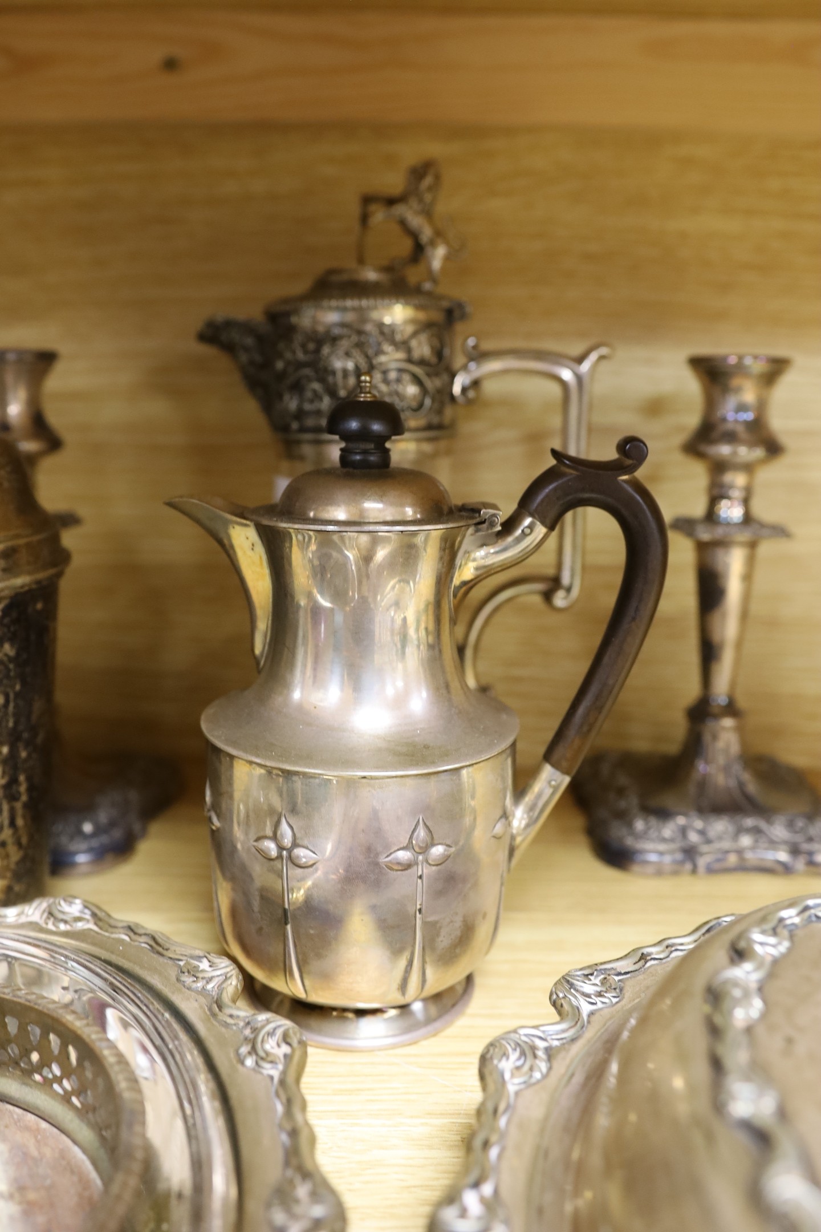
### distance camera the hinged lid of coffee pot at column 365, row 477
~55.2 cm

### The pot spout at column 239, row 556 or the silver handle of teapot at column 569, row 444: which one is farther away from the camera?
The silver handle of teapot

